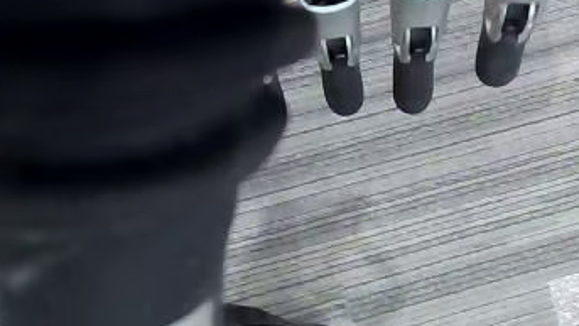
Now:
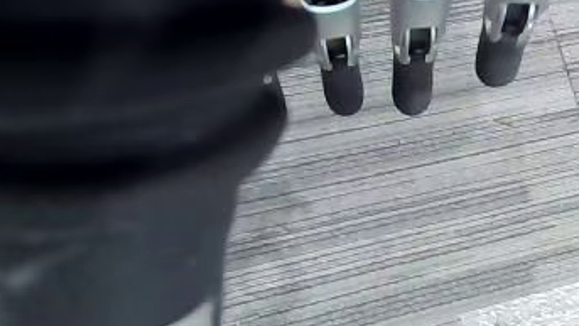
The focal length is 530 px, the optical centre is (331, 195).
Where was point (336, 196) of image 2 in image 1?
[413, 168]
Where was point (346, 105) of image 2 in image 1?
on the gripper
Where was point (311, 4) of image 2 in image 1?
on the gripper
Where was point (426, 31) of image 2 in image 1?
on the gripper
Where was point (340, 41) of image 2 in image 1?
on the gripper
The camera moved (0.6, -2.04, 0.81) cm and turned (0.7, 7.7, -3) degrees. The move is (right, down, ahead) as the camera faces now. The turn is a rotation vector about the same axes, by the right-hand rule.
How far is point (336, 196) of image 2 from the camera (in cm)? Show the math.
Same point in image 1: (413, 168)
Lens distortion: small
With the camera's turn undone = (413, 168) rotated by (-0.7, -7.7, 3) degrees = (342, 177)
Parallax in y = 177 - 196 = -19 px
Pixels from centre = 177 - 195 = -18 px
Depth = (focal length · move down - pixels from centre · move ahead) / parallax = (530 · (-2.04) - (-18) · 0.81) / (-19) = (-1081.2 - (-14.58)) / (-19) = -1066.62 / (-19) = 56.1 cm
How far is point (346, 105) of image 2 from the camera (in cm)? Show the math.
Same point in image 1: it moves with the camera, so can't triangulate
Estimated depth ≈ 23.0 cm
